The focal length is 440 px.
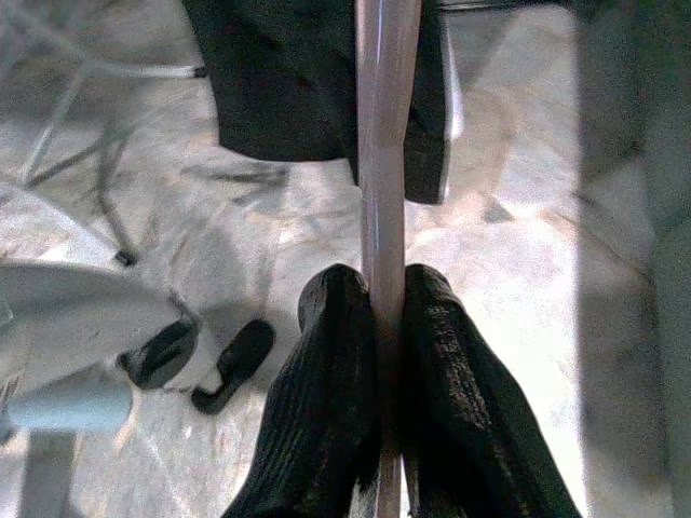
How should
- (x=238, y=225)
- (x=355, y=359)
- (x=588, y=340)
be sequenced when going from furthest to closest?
(x=238, y=225), (x=588, y=340), (x=355, y=359)

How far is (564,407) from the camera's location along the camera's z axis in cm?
63.5

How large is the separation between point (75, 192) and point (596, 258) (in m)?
1.04

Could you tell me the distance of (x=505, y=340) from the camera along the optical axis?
2.243 ft

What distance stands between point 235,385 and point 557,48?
2.879 feet

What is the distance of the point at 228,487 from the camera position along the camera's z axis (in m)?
0.68

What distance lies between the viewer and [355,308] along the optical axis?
0.247 ft

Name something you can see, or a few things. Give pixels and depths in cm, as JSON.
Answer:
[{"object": "bar", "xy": [382, 128], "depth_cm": 7.9}]

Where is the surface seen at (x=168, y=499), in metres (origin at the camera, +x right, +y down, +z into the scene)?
(-0.288, 0.392, 0.694)

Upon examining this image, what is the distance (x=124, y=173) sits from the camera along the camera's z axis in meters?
0.93

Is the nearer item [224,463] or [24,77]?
[224,463]

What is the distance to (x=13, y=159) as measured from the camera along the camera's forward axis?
39.41 inches

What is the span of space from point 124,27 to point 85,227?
0.56m

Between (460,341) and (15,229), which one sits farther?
(15,229)

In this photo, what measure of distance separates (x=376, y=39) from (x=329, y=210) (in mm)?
730

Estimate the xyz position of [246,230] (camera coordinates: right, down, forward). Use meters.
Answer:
(-0.190, -0.050, 0.820)

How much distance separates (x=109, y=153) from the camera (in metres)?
0.95

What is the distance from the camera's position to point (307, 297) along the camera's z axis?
85 millimetres
